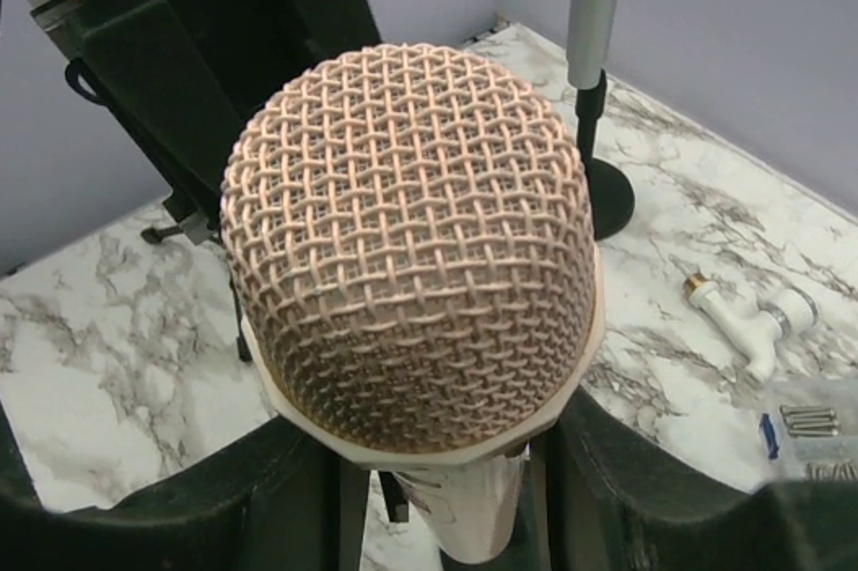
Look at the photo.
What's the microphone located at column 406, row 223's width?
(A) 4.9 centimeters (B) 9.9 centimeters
(A) 4.9 centimeters
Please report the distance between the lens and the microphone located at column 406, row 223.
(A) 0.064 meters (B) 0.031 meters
(A) 0.064 meters
